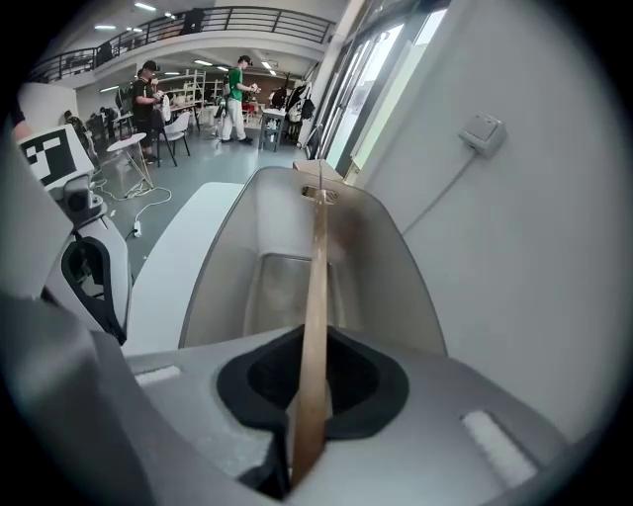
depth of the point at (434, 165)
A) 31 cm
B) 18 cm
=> A)
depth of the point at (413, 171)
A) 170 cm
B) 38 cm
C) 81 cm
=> B)
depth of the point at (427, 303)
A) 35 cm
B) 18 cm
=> B)
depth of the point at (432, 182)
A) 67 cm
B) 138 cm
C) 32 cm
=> C)
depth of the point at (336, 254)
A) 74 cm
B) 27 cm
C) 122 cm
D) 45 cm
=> D)
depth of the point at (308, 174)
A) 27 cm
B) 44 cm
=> A)
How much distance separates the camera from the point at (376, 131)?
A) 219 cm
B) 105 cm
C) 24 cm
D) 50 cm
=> B)
